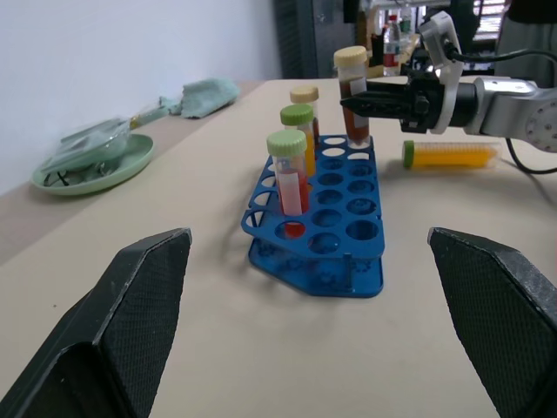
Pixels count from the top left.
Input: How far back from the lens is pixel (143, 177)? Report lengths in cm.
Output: It's about 54.2 cm away.
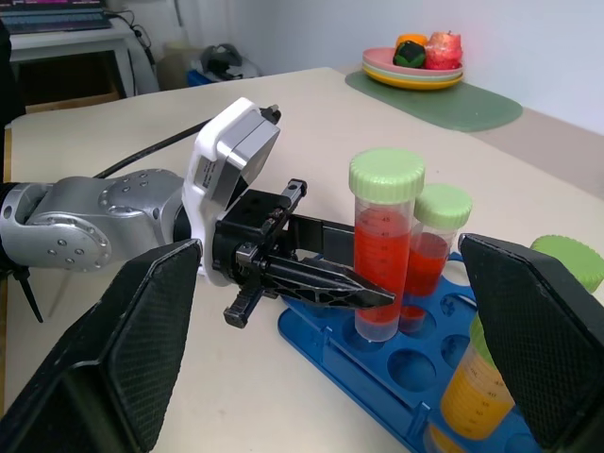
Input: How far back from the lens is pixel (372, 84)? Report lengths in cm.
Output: It's about 73.2 cm away.
